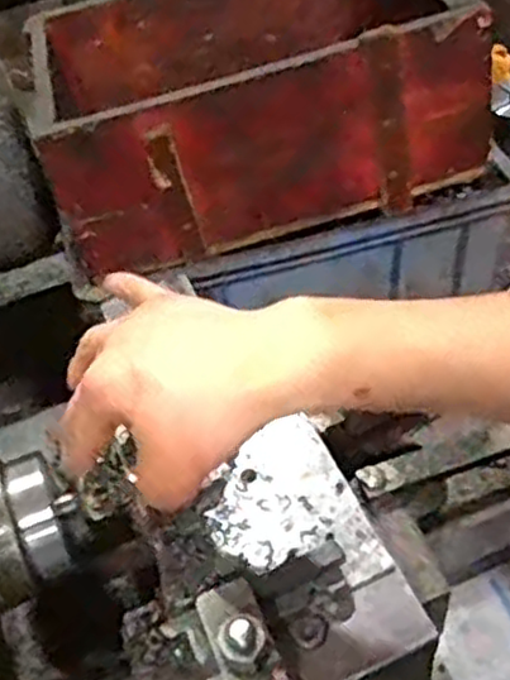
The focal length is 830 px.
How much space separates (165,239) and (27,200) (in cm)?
11.7

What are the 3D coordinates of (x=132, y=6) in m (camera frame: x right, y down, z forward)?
(-0.118, -0.320, 0.770)

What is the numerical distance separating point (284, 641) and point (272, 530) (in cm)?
6.0

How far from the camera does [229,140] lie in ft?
2.054

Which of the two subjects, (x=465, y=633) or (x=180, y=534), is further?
(x=465, y=633)

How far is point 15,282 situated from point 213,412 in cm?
58.9

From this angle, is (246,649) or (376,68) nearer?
(246,649)

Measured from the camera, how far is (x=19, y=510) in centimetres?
42.8

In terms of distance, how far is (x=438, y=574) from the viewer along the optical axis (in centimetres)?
51.1

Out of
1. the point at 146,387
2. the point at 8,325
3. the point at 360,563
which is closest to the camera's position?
the point at 146,387

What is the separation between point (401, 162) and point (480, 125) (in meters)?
0.076

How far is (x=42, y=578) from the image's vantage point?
43.0 centimetres

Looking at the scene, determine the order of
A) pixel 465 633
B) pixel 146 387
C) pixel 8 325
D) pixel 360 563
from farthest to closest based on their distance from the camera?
pixel 8 325
pixel 465 633
pixel 360 563
pixel 146 387

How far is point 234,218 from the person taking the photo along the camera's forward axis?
0.672 m

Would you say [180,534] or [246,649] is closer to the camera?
[246,649]

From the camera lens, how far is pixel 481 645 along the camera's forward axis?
23.21 inches

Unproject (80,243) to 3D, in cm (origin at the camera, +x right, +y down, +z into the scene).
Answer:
(-14.4, -8.0, 67.7)

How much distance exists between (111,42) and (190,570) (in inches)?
21.43

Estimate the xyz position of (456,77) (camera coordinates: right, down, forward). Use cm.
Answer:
(15.6, -20.4, 63.4)

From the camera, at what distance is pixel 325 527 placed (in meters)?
0.465

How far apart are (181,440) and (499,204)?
18.07 inches

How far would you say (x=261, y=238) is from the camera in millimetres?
694

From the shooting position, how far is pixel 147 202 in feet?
2.108
